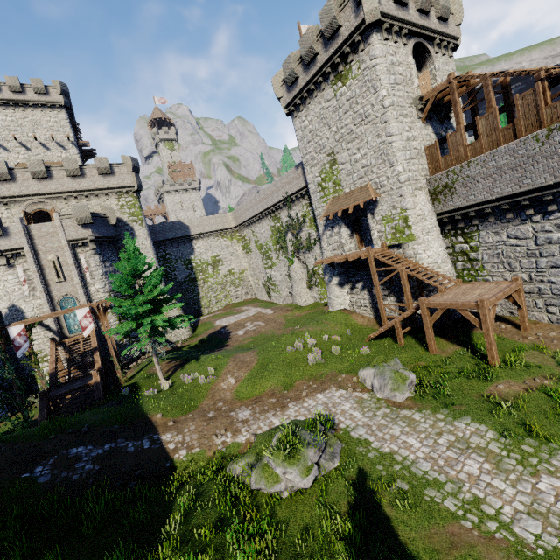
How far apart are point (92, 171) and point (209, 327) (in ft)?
74.9

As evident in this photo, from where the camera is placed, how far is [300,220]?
3394 cm

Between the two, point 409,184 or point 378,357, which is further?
point 409,184

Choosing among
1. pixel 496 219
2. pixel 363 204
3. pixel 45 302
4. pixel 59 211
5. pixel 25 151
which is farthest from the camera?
pixel 25 151

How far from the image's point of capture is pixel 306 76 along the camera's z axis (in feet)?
74.5

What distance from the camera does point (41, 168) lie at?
29391 mm

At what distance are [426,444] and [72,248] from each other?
32929 millimetres

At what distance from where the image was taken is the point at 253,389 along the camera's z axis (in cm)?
1730

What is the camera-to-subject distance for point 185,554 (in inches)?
286

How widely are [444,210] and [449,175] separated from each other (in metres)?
2.24

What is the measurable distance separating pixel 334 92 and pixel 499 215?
1459 cm

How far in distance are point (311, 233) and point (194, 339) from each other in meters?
18.7

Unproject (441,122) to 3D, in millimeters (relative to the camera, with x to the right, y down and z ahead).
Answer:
(12144, -11815, 21062)

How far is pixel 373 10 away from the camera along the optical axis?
17.2 m

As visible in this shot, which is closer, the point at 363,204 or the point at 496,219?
the point at 496,219

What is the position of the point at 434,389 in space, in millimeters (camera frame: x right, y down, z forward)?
(7196, 5117, 13047)

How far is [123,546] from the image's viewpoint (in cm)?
768

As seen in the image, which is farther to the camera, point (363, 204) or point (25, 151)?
point (25, 151)

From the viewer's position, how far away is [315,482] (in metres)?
9.69

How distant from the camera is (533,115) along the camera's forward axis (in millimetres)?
13719

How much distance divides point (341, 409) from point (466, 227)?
14331 mm

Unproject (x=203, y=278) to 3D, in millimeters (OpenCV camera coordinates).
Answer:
(-12723, -218, 46531)

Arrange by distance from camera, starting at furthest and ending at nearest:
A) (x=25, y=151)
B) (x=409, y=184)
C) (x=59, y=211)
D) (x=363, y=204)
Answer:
1. (x=25, y=151)
2. (x=59, y=211)
3. (x=363, y=204)
4. (x=409, y=184)
